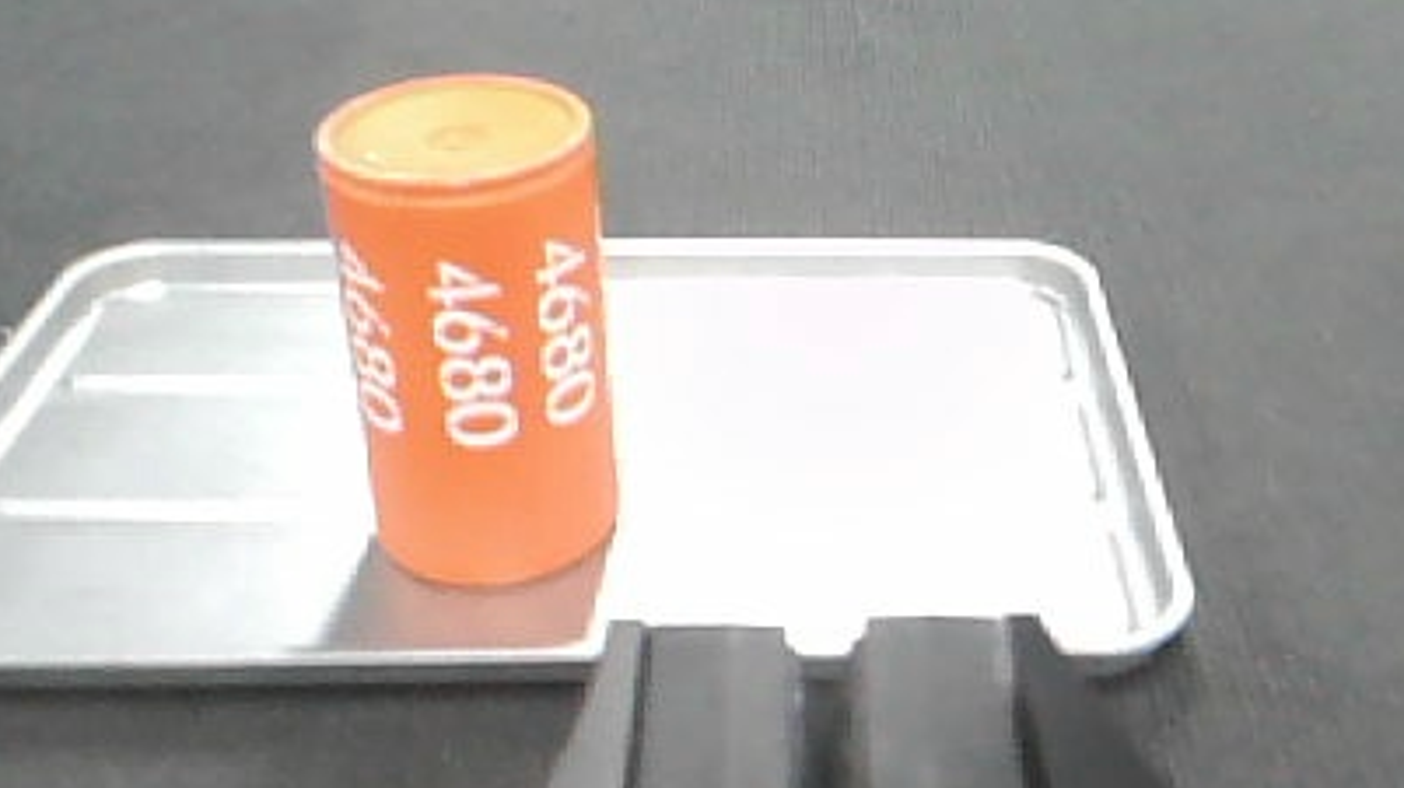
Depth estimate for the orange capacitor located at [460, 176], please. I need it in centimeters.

27.8cm

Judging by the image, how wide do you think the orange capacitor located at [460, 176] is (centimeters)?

4.3cm

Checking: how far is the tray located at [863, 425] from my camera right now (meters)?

0.358m

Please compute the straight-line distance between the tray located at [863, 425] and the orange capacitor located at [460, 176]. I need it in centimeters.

11.5cm

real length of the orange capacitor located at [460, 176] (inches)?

3.6in

